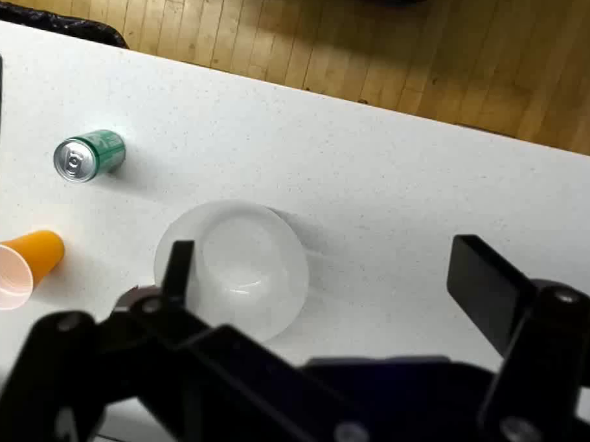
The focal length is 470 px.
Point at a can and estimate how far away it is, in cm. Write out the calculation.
Pixel: (90, 153)
Edges: (83, 134), (95, 176)
Apparent size = sqrt((95 - 83)^2 + (176 - 134)^2) = 44 px
True size ≈ 5.3 cm
Distance = focal length * true size / apparent size = 470 * 5.3 / 44 = 56.6 cm
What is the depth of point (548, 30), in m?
1.38
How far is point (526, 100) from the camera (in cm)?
142.6
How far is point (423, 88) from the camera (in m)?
1.45
